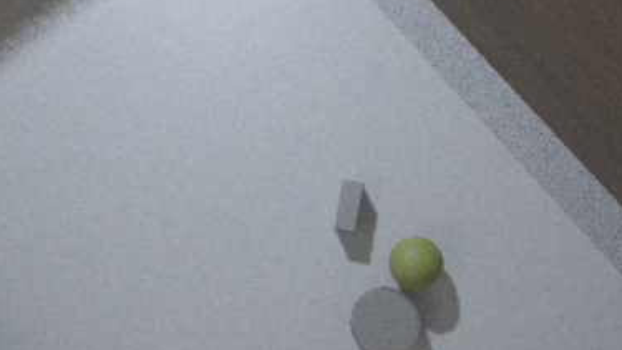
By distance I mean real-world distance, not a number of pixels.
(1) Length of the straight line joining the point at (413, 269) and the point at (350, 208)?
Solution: 4.3 inches
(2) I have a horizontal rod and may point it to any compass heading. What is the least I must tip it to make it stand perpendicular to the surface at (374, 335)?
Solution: 90°
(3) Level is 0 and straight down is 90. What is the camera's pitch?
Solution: 79°
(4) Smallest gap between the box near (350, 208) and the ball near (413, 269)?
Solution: 2.0 inches
